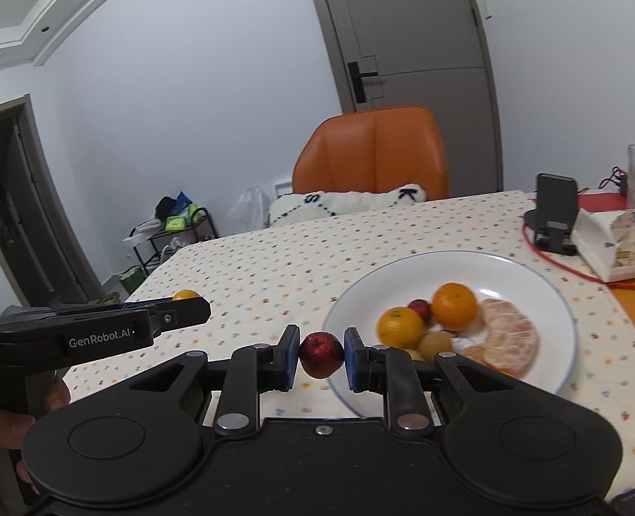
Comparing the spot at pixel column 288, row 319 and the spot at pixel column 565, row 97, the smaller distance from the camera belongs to the spot at pixel column 288, row 319.
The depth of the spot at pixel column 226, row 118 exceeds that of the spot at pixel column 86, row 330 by 155 centimetres.
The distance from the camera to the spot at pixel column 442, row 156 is 64 centimetres.
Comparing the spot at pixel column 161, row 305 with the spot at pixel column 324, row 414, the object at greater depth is the spot at pixel column 324, row 414.
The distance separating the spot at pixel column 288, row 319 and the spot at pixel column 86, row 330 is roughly 24 centimetres.
